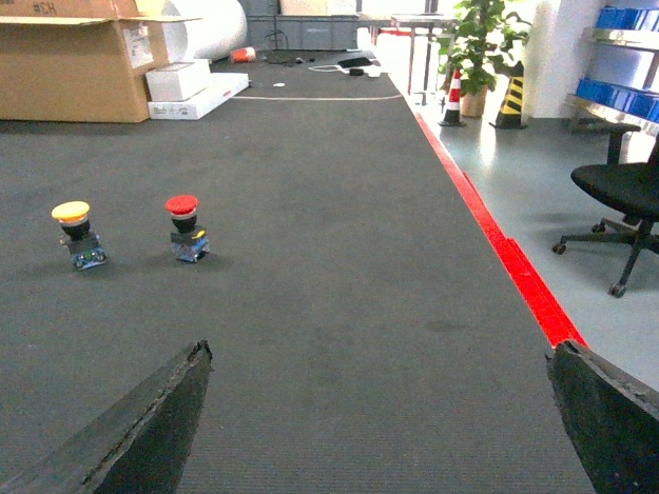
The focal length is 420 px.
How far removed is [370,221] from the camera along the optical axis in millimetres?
657

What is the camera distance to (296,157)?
92.4 centimetres

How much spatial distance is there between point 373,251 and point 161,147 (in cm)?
64.3

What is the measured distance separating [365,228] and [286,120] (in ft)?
2.187

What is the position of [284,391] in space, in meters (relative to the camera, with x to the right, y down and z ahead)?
(-0.039, 0.124, 0.361)

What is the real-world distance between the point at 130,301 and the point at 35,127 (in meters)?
0.919

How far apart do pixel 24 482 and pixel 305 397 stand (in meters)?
0.311

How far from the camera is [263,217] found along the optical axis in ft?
2.177

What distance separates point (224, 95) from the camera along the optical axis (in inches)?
54.94

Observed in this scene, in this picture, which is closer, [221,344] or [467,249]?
[221,344]

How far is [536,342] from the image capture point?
0.412 meters

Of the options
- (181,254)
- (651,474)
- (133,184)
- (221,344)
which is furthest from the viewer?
(133,184)

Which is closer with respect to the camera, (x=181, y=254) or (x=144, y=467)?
(x=144, y=467)

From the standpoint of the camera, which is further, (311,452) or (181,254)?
(181,254)

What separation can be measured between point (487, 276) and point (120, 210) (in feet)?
1.859

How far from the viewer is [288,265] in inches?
21.12

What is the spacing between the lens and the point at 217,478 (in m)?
0.297

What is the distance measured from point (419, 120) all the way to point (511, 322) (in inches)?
33.95

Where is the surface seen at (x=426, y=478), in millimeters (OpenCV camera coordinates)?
(69, 166, 296)

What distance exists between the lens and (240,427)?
331 millimetres

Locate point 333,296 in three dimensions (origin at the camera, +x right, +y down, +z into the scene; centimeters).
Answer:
(0.5, 5.7, 48.1)

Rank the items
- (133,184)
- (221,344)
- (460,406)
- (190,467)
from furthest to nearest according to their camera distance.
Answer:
(133,184) → (221,344) → (460,406) → (190,467)

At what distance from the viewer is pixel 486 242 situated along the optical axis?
0.598 metres
